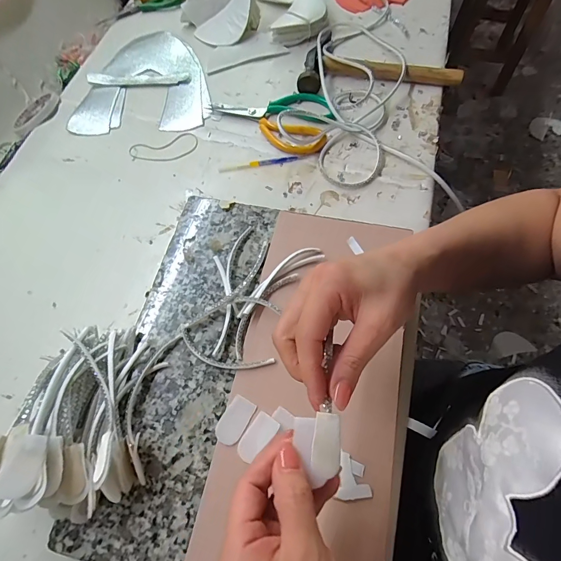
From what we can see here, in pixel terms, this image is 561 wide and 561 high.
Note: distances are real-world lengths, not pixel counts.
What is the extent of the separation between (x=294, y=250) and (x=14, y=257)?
36.8 centimetres

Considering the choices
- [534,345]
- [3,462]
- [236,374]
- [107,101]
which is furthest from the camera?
[534,345]

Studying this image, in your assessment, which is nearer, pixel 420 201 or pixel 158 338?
pixel 158 338

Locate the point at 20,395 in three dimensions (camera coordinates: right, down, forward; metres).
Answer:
(-0.282, 0.124, 0.380)

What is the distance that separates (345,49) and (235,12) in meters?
0.196

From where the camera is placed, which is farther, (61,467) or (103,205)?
(103,205)

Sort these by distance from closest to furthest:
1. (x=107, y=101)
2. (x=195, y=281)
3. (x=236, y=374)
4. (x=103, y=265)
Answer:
(x=236, y=374) → (x=195, y=281) → (x=103, y=265) → (x=107, y=101)

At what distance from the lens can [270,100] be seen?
1.768ft

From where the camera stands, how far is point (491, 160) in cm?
139.5

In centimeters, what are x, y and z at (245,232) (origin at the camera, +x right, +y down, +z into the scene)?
(-4.2, -5.7, 41.8)

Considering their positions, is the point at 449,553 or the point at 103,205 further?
the point at 103,205

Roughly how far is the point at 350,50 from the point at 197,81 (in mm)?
260

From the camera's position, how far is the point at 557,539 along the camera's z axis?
171 millimetres

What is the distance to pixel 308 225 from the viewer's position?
1.374 feet

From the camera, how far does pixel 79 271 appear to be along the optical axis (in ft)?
1.433

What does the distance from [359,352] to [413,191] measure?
12.30 inches

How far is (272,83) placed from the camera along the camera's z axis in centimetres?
56.7

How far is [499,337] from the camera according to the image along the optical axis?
1083mm

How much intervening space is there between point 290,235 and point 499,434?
27.6cm

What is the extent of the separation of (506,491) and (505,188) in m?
1.438

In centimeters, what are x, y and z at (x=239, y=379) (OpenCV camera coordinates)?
(-4.1, 9.8, 34.7)

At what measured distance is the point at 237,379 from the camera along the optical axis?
34.7cm

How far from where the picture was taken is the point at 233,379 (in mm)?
349
